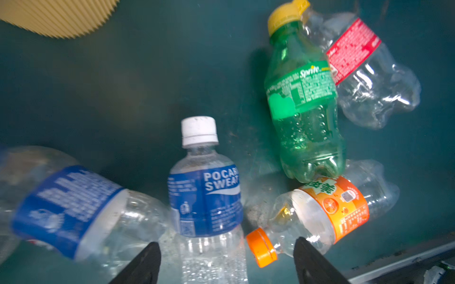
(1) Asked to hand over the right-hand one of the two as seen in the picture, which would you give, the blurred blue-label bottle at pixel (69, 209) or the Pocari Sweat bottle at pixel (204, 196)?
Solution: the Pocari Sweat bottle
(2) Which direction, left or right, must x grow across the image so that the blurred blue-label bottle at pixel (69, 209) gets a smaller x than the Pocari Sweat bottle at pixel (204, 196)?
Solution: right
